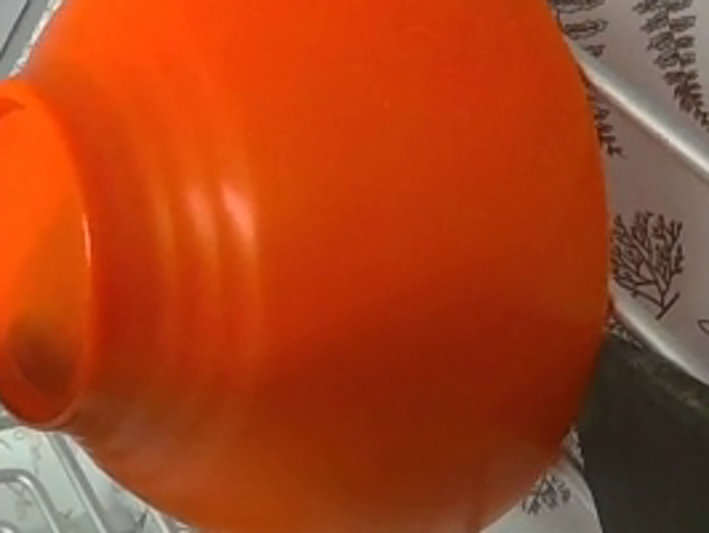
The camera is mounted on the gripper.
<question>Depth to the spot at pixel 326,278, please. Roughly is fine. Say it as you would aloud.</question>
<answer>twelve centimetres</answer>
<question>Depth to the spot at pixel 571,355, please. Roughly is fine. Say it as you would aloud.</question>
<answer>fourteen centimetres</answer>
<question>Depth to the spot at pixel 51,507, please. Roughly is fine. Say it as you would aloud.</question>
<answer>thirty-five centimetres</answer>
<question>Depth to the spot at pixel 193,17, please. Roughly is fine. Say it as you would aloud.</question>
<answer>thirteen centimetres</answer>
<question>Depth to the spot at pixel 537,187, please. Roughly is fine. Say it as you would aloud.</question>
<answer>thirteen centimetres</answer>
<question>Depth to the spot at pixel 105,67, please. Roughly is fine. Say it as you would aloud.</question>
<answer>thirteen centimetres</answer>
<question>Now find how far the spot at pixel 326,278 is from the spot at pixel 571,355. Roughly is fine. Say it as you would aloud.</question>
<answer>four centimetres</answer>
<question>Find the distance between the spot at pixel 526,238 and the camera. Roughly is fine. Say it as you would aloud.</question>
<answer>thirteen centimetres</answer>
